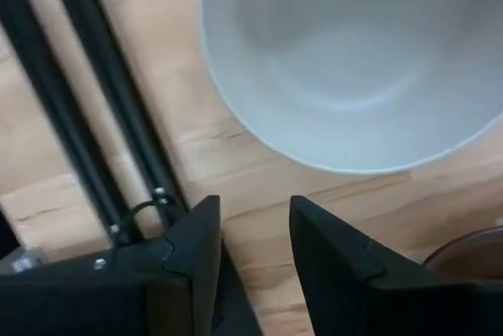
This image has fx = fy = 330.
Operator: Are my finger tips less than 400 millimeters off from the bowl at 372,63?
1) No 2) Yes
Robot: 2
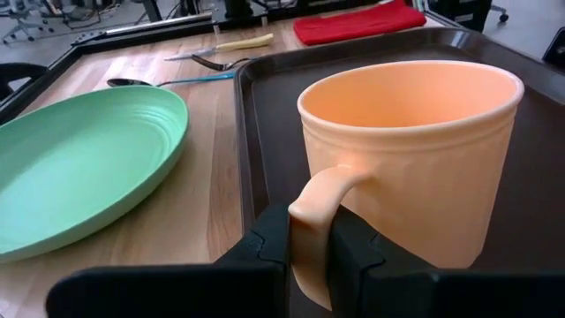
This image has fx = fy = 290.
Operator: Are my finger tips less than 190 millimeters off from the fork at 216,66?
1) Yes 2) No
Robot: 2
